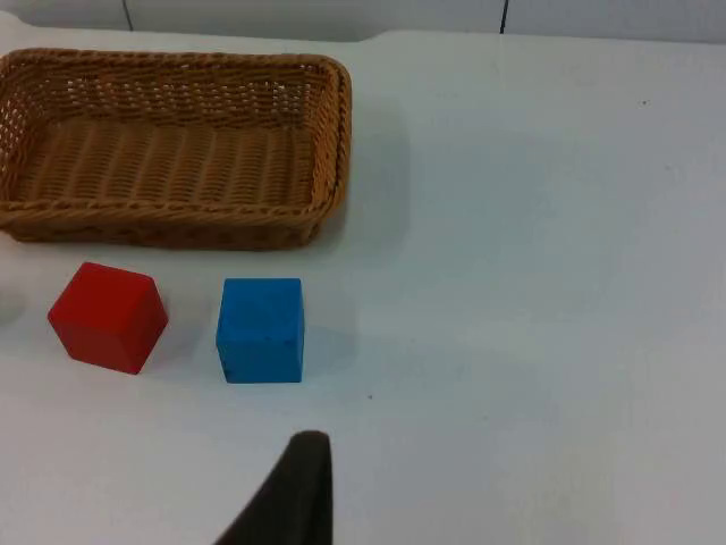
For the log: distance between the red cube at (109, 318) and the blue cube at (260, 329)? 94 millimeters
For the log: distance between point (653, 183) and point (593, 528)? 309 millimeters
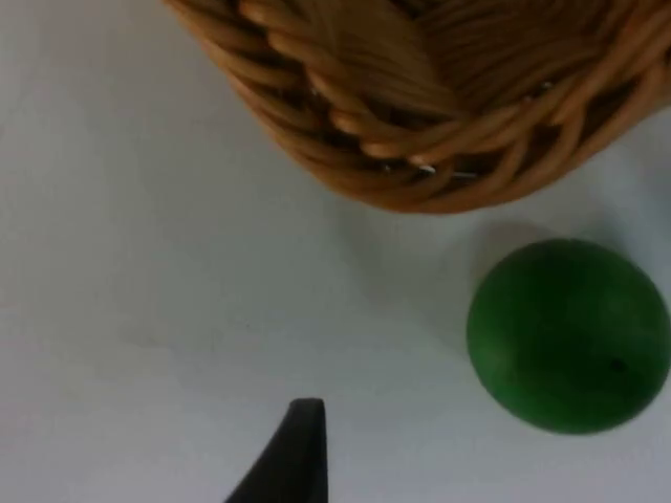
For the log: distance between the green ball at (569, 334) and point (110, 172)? 113 millimeters
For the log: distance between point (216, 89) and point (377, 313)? 69 millimeters
